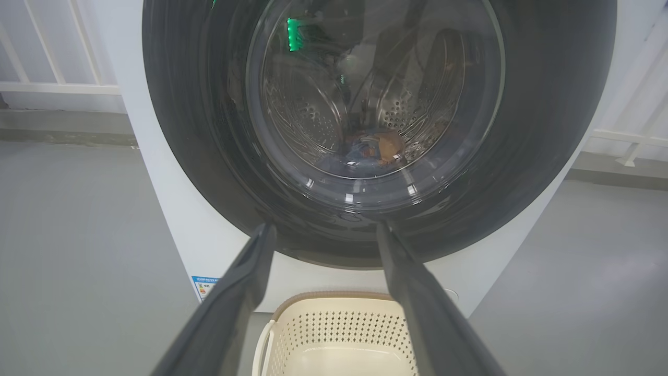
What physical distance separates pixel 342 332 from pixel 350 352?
4.9 cm

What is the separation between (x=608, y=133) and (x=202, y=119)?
5.986ft

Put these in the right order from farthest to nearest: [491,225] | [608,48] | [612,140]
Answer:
[612,140] > [491,225] > [608,48]

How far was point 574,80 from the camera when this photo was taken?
0.825 feet

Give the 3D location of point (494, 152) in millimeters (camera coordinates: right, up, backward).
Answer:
(197, 36, -309)

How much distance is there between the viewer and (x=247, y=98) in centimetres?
29.7

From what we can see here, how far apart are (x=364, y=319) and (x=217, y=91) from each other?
1.476 feet

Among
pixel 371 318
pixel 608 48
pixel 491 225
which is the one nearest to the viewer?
pixel 608 48

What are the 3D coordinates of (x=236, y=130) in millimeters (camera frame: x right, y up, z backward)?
(-119, 63, -306)

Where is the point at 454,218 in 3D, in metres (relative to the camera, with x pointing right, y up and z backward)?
(0.163, -0.049, -0.346)

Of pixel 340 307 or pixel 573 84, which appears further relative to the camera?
pixel 340 307

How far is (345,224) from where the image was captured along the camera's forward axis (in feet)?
1.18

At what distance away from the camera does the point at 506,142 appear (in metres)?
0.30

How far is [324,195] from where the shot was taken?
36.6 cm

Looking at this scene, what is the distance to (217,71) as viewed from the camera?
0.27 metres

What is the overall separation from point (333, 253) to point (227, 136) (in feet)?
0.71

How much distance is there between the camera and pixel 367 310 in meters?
0.46

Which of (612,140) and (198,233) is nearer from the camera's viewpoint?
(198,233)

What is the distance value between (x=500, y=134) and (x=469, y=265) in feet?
0.84

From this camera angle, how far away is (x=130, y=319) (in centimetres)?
50.2

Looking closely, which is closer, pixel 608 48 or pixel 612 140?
pixel 608 48

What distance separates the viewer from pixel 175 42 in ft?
0.78

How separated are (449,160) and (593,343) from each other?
22.60 inches
